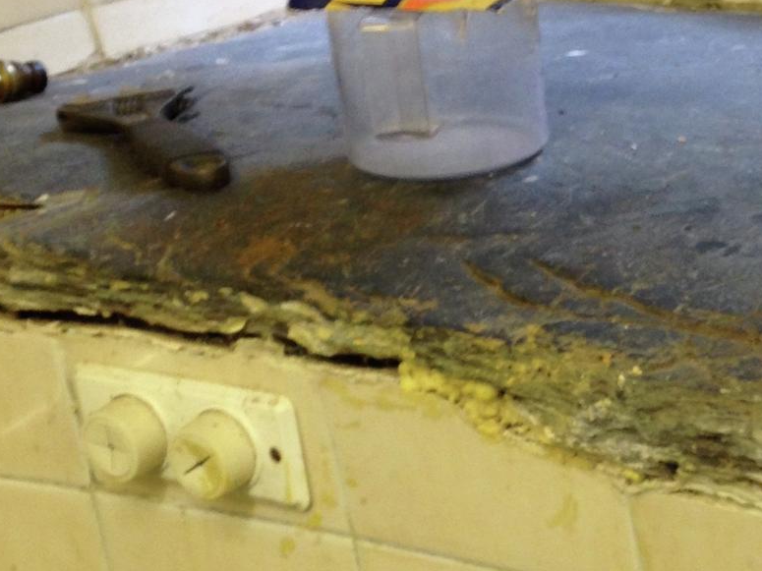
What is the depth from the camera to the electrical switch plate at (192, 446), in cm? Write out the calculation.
Edge pixels: (81, 419), (303, 458)
Actual size across the line of sight ≈ 12.6 cm
Size in the image = √((303 - 81)² + (458 - 419)²) = 225 px
Focal length ≈ 2110 px
Depth = focal length × actual size / size in the image = 2110 × 12.6 / 225 = 118.2 cm
